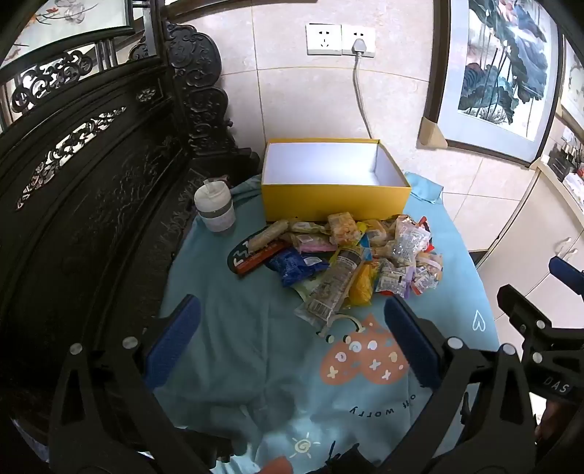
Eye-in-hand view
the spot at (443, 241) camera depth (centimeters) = 47.0
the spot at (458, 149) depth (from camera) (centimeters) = 57.4
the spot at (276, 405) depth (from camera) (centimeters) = 27.1
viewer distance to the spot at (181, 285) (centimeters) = 40.9
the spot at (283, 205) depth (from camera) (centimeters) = 47.5
